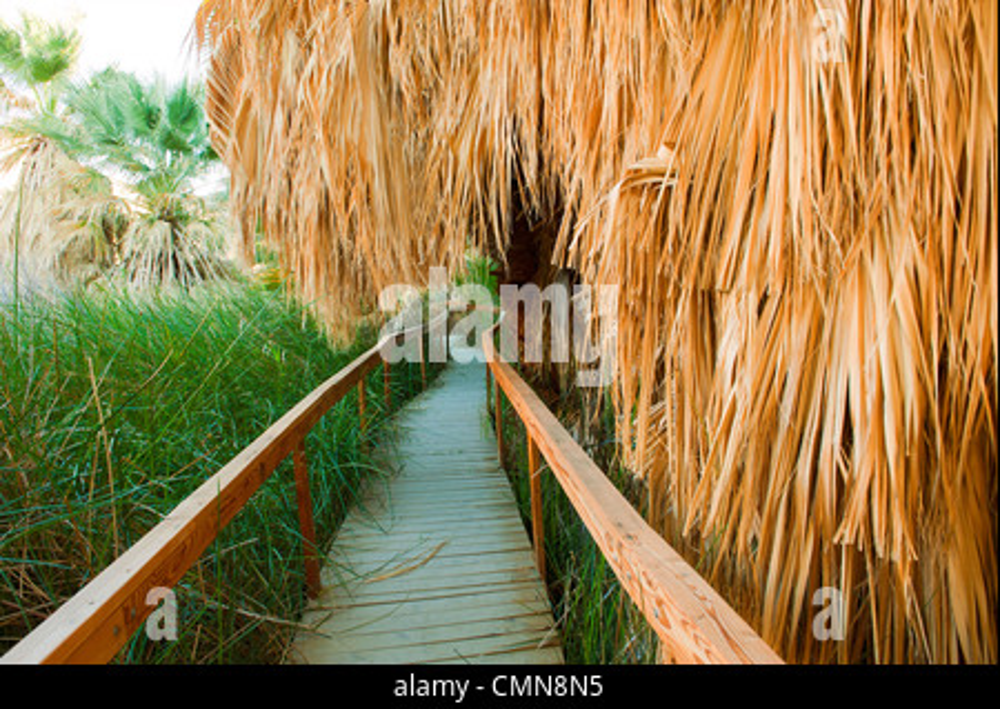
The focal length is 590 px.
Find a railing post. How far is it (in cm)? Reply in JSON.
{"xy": [307, 521], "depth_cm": 310.9}
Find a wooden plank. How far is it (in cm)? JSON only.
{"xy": [636, 545], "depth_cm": 171.2}
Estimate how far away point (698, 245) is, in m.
1.859
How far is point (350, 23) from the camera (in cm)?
282.7
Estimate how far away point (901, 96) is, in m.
1.534
